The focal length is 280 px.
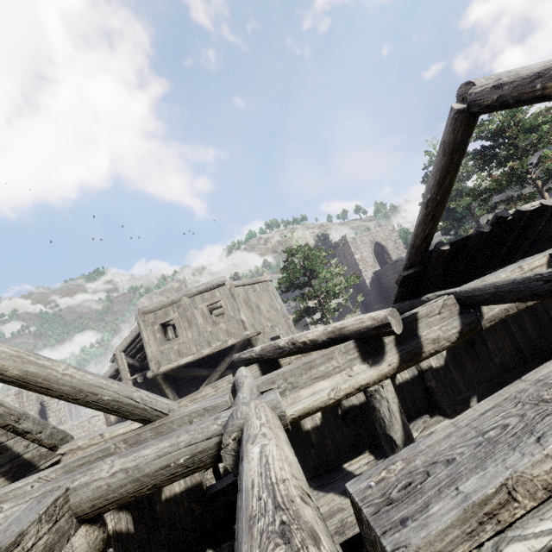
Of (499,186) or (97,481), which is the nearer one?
(97,481)

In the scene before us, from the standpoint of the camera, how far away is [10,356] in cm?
363

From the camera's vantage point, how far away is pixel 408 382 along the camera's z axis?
24.7ft

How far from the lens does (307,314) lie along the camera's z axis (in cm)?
1823

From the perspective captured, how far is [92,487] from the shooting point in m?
2.63

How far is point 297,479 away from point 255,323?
14.4 meters

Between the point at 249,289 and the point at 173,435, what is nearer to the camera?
the point at 173,435

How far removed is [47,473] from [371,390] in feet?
16.6

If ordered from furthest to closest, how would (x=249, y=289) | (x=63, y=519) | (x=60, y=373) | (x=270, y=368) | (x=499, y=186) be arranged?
(x=249, y=289) → (x=499, y=186) → (x=270, y=368) → (x=60, y=373) → (x=63, y=519)

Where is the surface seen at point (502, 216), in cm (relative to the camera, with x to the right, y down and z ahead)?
(507, -132, 618)

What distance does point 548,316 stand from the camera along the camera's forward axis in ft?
27.6

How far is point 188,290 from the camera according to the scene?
13.6 m

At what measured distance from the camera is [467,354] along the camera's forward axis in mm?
7867

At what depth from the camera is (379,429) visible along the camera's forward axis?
15.9 feet

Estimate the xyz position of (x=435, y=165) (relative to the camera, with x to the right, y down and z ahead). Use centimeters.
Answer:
(296, -205, 511)

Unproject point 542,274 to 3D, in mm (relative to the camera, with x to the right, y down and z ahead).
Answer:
(3801, -18, 3930)

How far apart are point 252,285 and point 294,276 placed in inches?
122

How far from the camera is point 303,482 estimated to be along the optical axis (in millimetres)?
1392

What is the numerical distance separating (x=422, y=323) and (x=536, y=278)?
1.78 metres

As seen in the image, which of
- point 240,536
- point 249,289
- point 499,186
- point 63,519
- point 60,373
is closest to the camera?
point 240,536

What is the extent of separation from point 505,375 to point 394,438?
5.61 m

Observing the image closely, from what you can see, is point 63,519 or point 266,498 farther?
point 63,519

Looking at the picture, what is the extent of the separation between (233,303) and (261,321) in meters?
2.79
